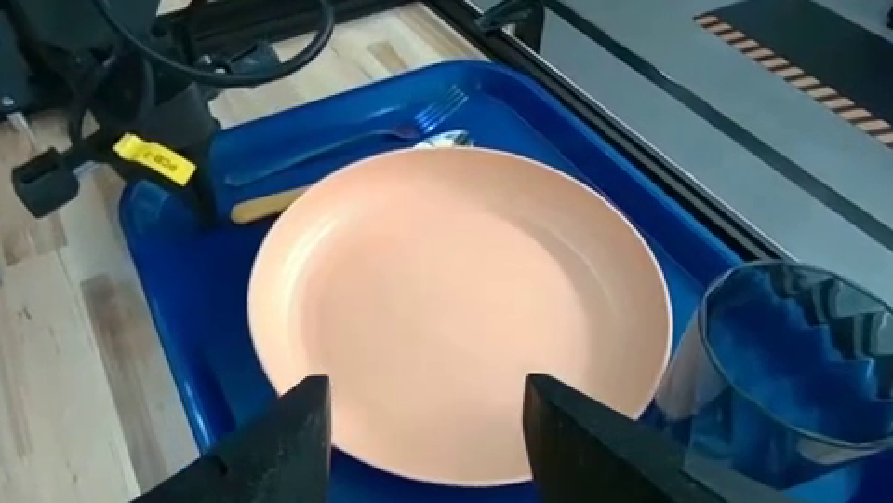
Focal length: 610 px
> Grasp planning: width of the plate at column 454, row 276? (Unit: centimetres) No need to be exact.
about 24 cm
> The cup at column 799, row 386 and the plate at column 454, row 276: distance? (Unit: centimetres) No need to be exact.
about 20 cm
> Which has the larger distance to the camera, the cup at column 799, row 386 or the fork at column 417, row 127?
the fork
